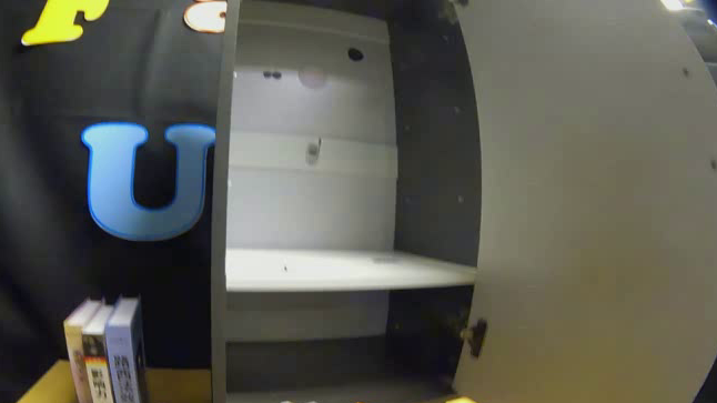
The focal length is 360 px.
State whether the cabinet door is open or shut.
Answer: Open
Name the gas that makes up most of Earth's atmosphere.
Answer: Nitrogen
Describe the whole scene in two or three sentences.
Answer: A tall cabinet with dark side panels, a pale back panel and a white shelf fills the middle of the view, with its door swung out to the right. To the left, a black backdrop carries colourful letter shapes, including a blue U. A few books stand upright at the lower left.
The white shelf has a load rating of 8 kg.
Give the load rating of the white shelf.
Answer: 8 kg
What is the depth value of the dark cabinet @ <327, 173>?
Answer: 673 mm
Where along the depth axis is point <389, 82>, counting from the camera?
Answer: 759 mm
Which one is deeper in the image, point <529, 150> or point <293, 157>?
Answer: Point <293, 157>
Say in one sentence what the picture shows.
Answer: The picture shows a mostly empty cabinet with a white shelf, beside a black backdrop with colourful letters and a few books.
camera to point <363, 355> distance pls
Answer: 572 mm
